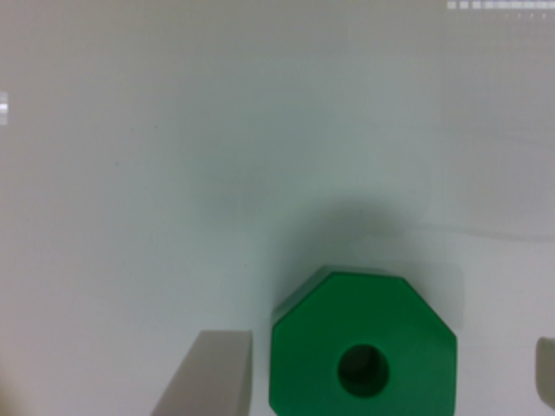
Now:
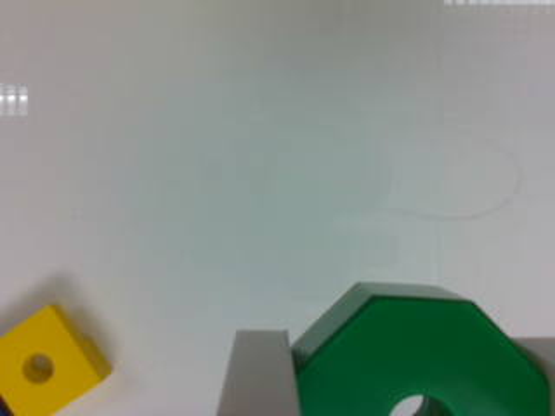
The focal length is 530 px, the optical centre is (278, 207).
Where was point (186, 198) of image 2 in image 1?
[132, 193]
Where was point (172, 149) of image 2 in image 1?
[111, 120]
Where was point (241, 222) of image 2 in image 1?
[216, 230]
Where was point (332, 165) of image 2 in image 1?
[352, 144]
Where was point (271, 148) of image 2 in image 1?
[261, 118]
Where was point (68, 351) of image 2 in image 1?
out of view
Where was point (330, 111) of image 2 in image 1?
[349, 63]
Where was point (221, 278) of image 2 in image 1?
[184, 315]
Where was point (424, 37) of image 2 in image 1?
out of view
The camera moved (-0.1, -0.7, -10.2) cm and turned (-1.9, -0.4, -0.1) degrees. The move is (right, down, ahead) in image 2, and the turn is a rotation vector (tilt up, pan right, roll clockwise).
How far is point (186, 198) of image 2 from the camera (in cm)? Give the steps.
Same point in image 1: (132, 193)
Lens distortion: small
Corrected for the turn = (132, 193) rotated by (1.9, 0.4, 0.1) degrees = (136, 175)
Shift in x = 136 - 186 = -50 px
Pixels from centre = 136 - 278 = -142 px
Depth = (focal length · move right - pixels from centre · move ahead) / shift = (530 · (-0.1) - (-142) · (-10.2)) / (-50) = (-53 - 1448.4) / (-50) = -1501.4 / (-50) = 30.0 cm
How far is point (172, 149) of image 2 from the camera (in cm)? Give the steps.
Same point in image 1: (111, 120)
Lens distortion: small
Corrected for the turn = (111, 120) rotated by (1.9, 0.4, 0.1) degrees = (114, 102)
Shift in x = 114 - 172 = -58 px
Pixels from centre = 114 - 278 = -164 px
Depth = (focal length · move right - pixels from centre · move ahead) / shift = (530 · (-0.1) - (-164) · (-10.2)) / (-58) = (-53 - 1672.8) / (-58) = -1725.8 / (-58) = 29.8 cm
